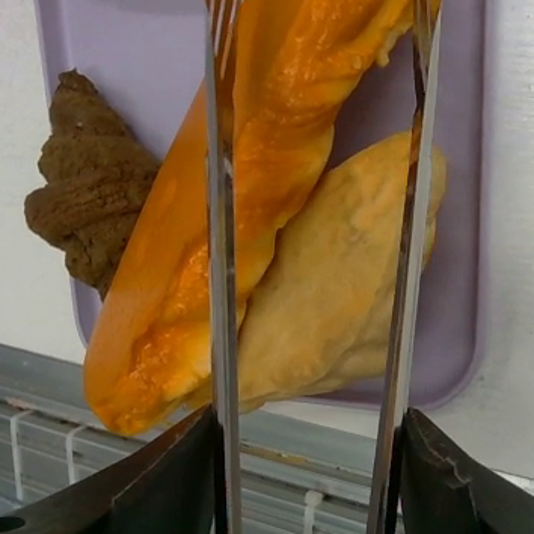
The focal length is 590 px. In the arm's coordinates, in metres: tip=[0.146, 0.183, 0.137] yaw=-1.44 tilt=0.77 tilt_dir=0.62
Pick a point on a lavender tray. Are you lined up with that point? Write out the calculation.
Lavender tray: pixel (131, 38)
Spot straight below the gripper: (437, 340)
Gap right in the picture ≈ -0.155 m
Gap up in the picture ≈ 0.135 m
Picture right, in the arm's axes = (cos(yaw), sin(yaw)) = (cos(-1.44), sin(-1.44)) = (0.130, -0.991)
Picture up, in the arm's axes = (-sin(yaw), cos(yaw)) = (0.991, 0.130)
Move = gap right × picture right + gap up × picture up = -0.155 × (0.130, -0.991) + 0.135 × (0.991, 0.130) = (0.114, 0.171) m
New position = tip + move = (0.146, 0.183) + (0.114, 0.171) = (0.260, 0.354) m
Distance to move = √(0.114² + 0.171²) = 0.206 m
Lined up (within 0.02 m)? 0.206 ≥ 0.02, so no
